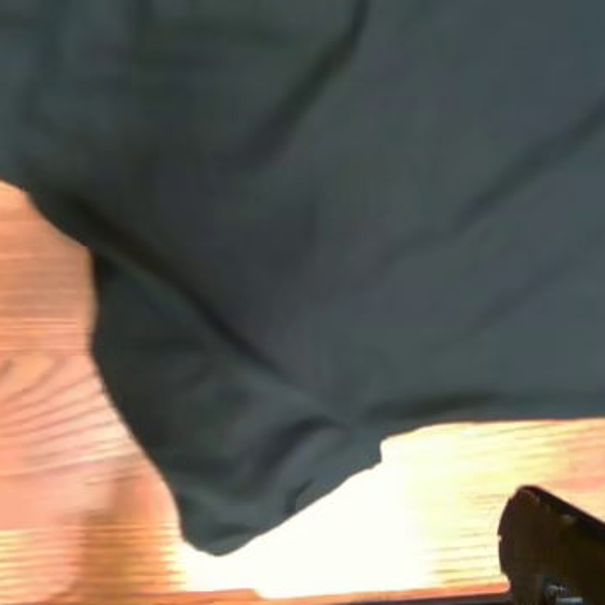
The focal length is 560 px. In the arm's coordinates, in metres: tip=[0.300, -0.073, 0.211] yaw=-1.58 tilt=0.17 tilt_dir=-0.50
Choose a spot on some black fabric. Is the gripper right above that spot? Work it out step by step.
Black fabric: at (421, 205)
Going straight down, the gripper lands at: (210, 247)
Error right in the picture ≈ 0.118 m
Error up in the picture ≈ 0.023 m
Picture right, in the arm's axes = (cos(yaw), sin(yaw)) = (cos(-1.58), sin(-1.58)) = (-0.009, -1.000)
Picture up, in the arm's axes = (-sin(yaw), cos(yaw)) = (1.000, -0.009)
Move = error right · picture right + error up · picture up = 0.118 · (-0.009, -1.000) + 0.023 · (1.000, -0.009) = (0.022, -0.118) m
Goal = tip + move = (0.300, -0.073) + (0.022, -0.118) = (0.322, -0.191) m
Distance to move = √(0.022² + (-0.118)²) = 0.120 m
Lined up (within 0.02 m)? 0.120 ≥ 0.02, so no
